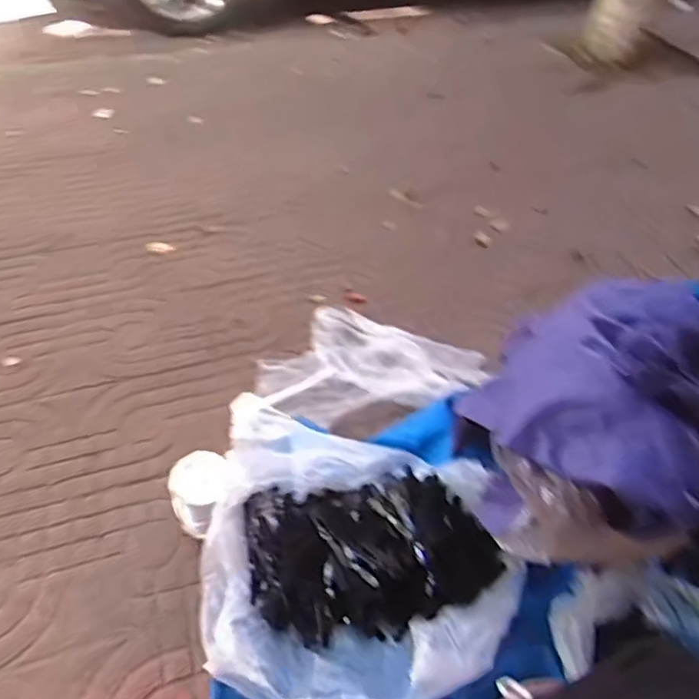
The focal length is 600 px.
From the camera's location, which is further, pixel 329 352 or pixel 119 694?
pixel 329 352

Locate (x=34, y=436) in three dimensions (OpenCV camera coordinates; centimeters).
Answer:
(-58.7, 15.9, 113.1)

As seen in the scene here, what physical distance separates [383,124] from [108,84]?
122.6 centimetres

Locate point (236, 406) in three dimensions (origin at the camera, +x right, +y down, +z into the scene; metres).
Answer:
(-0.203, 0.100, 1.094)

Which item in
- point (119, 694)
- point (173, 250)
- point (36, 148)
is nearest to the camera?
point (119, 694)

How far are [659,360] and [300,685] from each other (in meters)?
0.628

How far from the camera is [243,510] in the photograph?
3.195 feet

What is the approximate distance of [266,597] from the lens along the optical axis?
3.005ft

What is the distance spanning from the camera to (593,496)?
2.438ft

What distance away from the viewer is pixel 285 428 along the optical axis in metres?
1.075

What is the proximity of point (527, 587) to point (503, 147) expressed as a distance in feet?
4.224

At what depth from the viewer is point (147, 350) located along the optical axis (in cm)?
130.8

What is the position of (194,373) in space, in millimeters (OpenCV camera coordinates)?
(-331, 48, 1285)

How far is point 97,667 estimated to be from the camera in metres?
0.892

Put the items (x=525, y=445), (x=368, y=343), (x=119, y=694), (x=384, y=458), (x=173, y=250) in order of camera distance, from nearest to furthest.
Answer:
(x=525, y=445) → (x=119, y=694) → (x=384, y=458) → (x=368, y=343) → (x=173, y=250)

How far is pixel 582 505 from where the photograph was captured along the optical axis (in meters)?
0.749

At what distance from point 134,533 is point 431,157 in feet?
5.294

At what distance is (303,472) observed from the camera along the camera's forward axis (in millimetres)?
1036

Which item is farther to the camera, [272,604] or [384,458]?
[384,458]

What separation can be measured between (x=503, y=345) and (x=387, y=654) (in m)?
0.536

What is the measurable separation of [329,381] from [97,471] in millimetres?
477

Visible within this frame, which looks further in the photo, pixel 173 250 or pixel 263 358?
pixel 173 250

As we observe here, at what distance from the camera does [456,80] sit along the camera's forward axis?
1.849 metres
